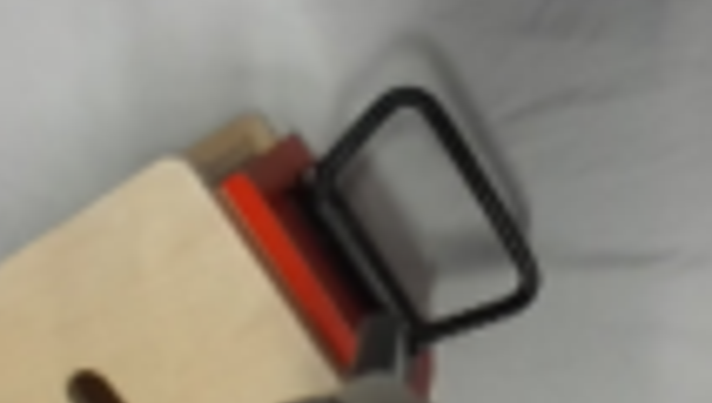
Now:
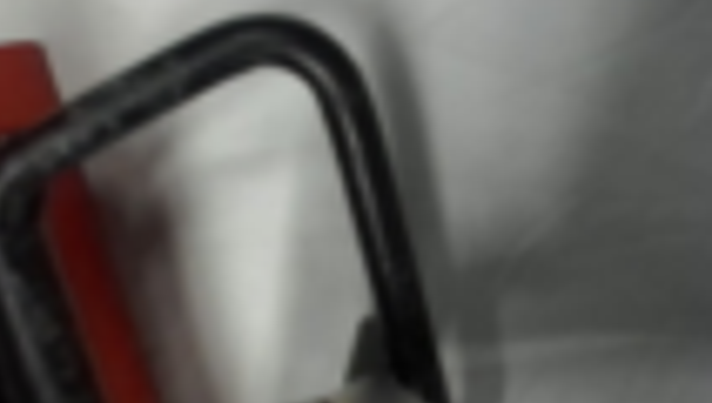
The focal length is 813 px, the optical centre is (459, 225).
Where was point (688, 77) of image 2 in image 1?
[697, 28]
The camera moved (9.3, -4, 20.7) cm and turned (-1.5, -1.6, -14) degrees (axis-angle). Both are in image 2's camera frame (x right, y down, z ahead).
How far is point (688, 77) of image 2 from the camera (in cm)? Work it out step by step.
Match in image 1: (697, 28)
Lens distortion: small
Corrected for the turn = (697, 28) rotated by (1.5, 1.6, 14) degrees = (767, 71)
Parallax in x = 767 - 688 = 79 px
Pixels from centre = 767 - 459 = 308 px
Depth = (focal length * move right - pixels from centre * move ahead) / parallax = (813 * 9.3 - 308 * 20.7) / 79 = (7560.9 - 6375.6) / 79 = 1185.3 / 79 = 15.0 cm
